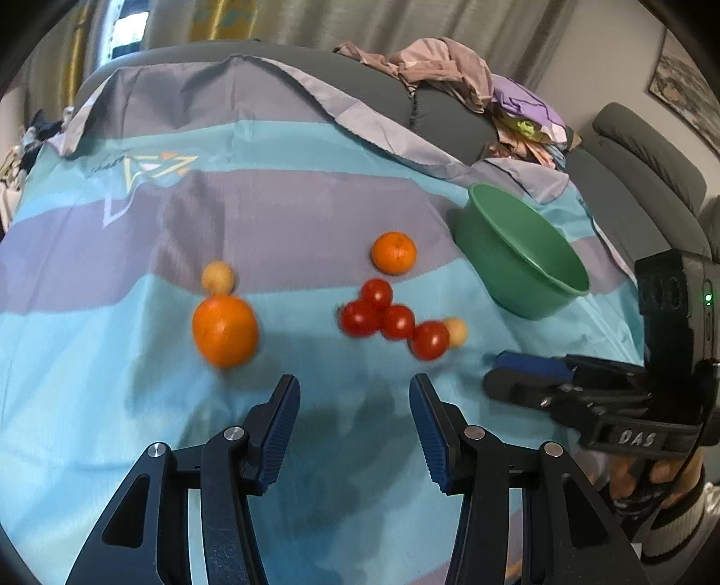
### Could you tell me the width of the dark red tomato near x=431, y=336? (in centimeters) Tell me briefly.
Looks like 3.0 centimetres.

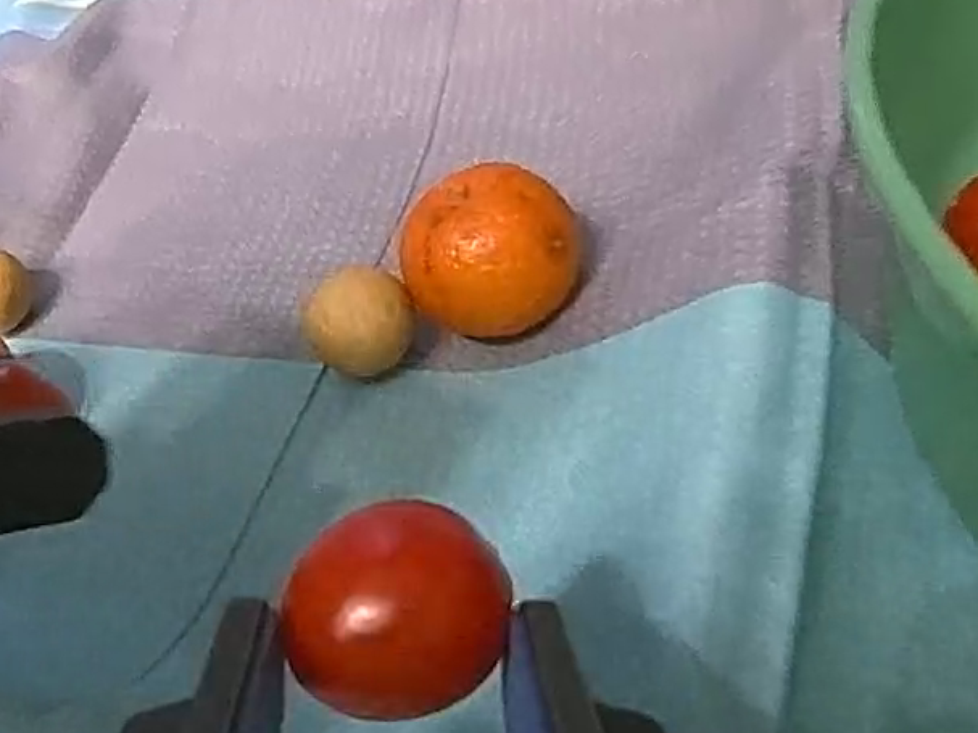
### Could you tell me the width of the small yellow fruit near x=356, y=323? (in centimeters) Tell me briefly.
Looks like 2.6 centimetres.

